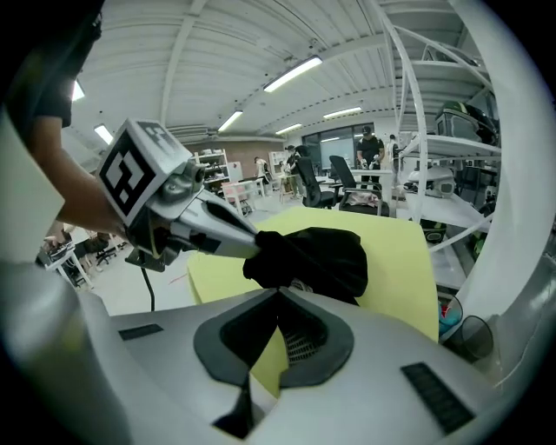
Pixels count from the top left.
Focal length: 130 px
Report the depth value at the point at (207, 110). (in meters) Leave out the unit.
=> 2.507
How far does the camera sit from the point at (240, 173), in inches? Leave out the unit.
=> 179.1
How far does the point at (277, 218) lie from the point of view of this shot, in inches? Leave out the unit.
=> 25.3
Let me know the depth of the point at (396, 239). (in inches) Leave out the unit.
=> 12.5
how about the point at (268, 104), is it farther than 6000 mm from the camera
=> No.
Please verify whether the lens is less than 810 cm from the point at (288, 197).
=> Yes.
